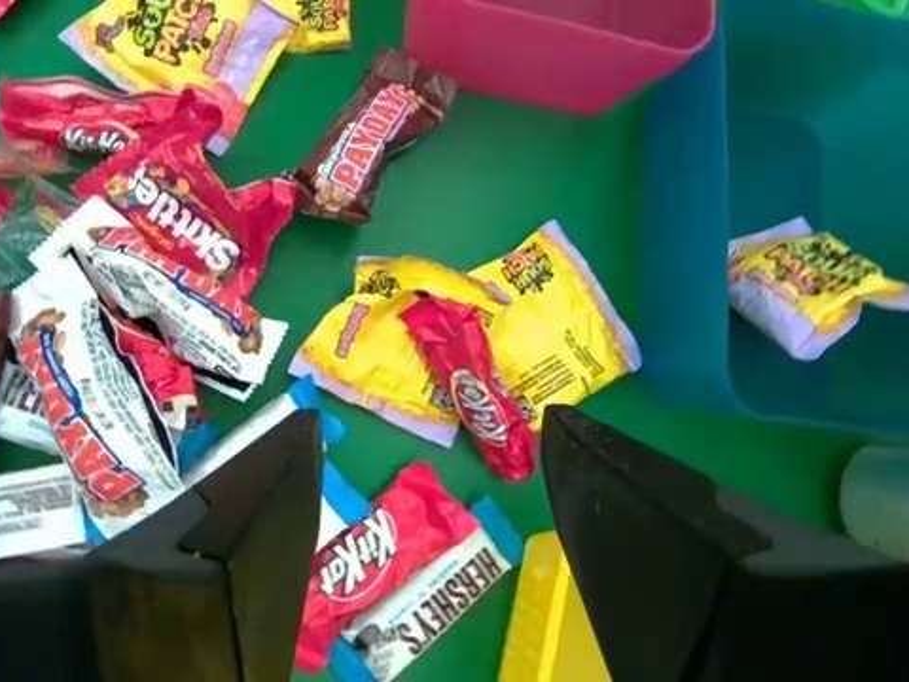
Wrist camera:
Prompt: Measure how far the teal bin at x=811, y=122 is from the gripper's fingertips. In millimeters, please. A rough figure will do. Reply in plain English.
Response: Estimated at 347 millimeters.

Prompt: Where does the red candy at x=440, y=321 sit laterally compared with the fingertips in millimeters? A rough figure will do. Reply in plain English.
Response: Estimate: 19 millimeters right.

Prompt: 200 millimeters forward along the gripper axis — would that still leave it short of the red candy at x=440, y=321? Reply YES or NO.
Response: NO

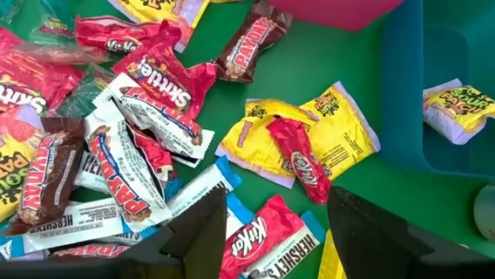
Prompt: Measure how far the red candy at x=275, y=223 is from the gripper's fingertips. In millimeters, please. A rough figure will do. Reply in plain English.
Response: Estimated at 148 millimeters.

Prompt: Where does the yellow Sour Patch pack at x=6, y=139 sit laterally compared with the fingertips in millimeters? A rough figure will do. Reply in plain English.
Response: Estimate: 204 millimeters left.

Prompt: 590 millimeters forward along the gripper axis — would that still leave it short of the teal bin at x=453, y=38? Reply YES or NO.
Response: NO

